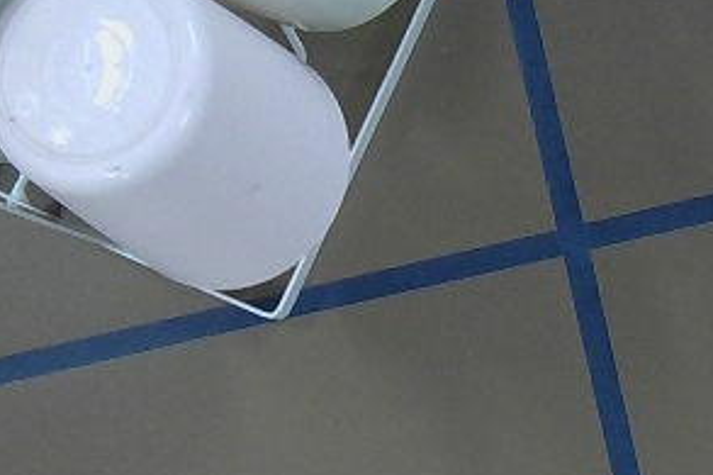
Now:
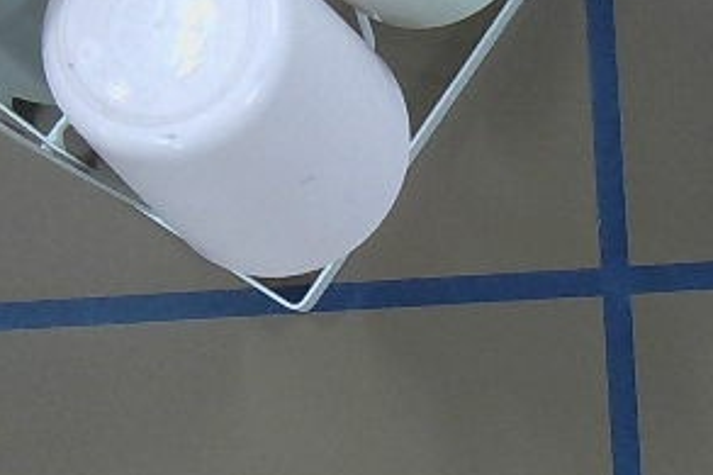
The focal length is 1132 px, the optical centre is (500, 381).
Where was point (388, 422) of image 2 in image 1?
[379, 411]
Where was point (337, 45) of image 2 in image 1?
[259, 58]
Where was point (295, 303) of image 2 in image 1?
[271, 312]
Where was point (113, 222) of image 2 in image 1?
[86, 265]
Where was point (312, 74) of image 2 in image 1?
[239, 89]
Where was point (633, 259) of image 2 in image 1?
[587, 216]
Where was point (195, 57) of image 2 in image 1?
[127, 91]
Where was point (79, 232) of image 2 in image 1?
[56, 280]
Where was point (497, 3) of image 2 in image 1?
out of view
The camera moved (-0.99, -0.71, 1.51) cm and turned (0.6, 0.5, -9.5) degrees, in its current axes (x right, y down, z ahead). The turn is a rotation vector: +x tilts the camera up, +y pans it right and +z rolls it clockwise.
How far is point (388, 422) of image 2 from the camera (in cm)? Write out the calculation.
In image 1: (379, 411)
Lens distortion: small
Without the rotation = (379, 411) rotated by (-0.6, -0.5, 9.5) degrees = (365, 402)
Shift in x = 365 - 388 = -23 px
Pixels from centre = 365 - 500 = -135 px
Depth = (focal length × move right - pixels from centre × move ahead) / shift = (1132 × (-0.99) - (-135) × 1.51) / (-23) = (-1120.68 - (-203.85)) / (-23) = -916.83 / (-23) = 39.9 cm
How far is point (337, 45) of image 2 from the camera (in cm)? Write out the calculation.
In image 1: (259, 58)
Lens distortion: small
Without the rotation = (259, 58) rotated by (-0.6, -0.5, 9.5) degrees = (305, 34)
Shift in x = 305 - 337 = -32 px
Pixels from centre = 305 - 500 = -195 px
Depth = (focal length × move right - pixels from centre × move ahead) / shift = (1132 × (-0.99) - (-195) × 1.51) / (-32) = (-1120.68 - (-294.45)) / (-32) = -826.23 / (-32) = 25.8 cm
